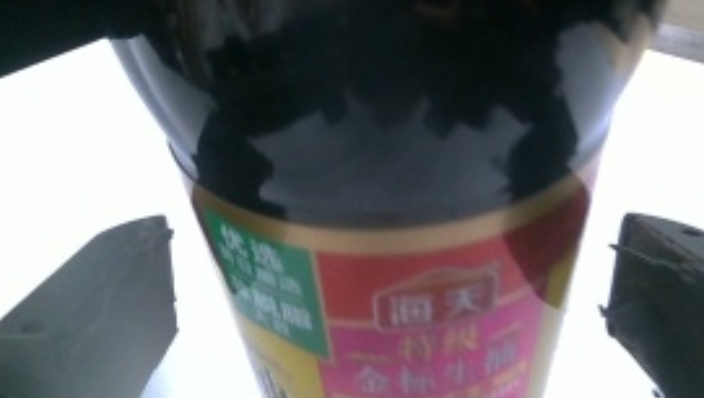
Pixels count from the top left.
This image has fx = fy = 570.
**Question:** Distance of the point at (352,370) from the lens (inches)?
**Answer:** Approximately 3.0in.

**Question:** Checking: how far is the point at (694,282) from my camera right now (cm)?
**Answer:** Estimated at 7.8cm.

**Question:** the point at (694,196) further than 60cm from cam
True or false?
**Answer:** false

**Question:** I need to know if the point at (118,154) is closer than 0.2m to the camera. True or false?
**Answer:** false

